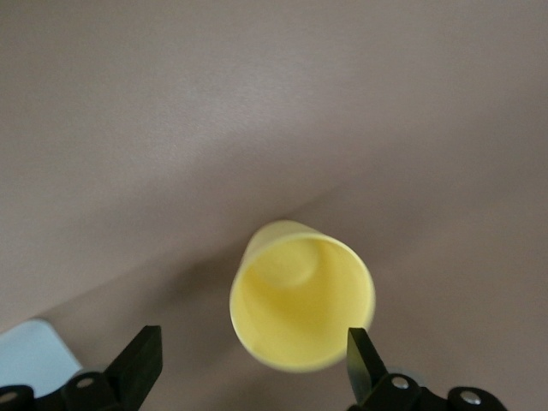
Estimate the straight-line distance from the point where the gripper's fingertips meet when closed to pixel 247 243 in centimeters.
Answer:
9.2

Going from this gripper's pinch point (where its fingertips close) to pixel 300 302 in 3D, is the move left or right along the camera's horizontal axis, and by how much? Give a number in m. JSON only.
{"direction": "right", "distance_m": 0.027}

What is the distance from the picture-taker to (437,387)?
28.7cm

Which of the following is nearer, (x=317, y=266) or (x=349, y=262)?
(x=349, y=262)

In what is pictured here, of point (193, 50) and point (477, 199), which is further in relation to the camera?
point (477, 199)

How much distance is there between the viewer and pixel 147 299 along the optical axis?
9.71 inches

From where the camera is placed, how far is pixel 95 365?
9.85 inches

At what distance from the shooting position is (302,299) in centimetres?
24.3

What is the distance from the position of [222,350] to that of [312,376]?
78 millimetres

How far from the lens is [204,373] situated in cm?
26.2

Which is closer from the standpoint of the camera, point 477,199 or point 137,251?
point 137,251

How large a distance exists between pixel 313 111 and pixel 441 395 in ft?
0.876

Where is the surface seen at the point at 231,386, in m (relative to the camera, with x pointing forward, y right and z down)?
(0.266, -0.036, 0.143)

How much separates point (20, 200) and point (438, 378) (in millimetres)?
357

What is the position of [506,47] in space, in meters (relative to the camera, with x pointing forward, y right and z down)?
(0.243, 0.170, -0.120)

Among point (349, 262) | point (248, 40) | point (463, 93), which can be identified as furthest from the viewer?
point (463, 93)

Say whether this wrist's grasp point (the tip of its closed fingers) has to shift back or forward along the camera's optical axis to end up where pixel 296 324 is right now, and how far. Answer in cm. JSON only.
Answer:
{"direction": "forward", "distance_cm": 5.5}

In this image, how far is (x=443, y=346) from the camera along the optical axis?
28.1cm

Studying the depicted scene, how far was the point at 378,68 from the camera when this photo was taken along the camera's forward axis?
0.236 metres

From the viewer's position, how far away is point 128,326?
0.249 m

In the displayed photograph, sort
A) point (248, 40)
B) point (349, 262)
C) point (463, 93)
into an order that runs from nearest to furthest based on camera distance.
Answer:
point (349, 262), point (248, 40), point (463, 93)

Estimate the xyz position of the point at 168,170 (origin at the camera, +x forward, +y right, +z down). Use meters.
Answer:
(0.233, -0.076, -0.027)

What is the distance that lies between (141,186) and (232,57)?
0.109 meters

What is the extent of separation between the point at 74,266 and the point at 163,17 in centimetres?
18.3

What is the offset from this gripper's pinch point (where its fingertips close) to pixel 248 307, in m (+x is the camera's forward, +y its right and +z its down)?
(0.040, -0.007, -0.002)

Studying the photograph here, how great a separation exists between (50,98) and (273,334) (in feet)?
0.690

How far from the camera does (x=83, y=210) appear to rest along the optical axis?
231 millimetres
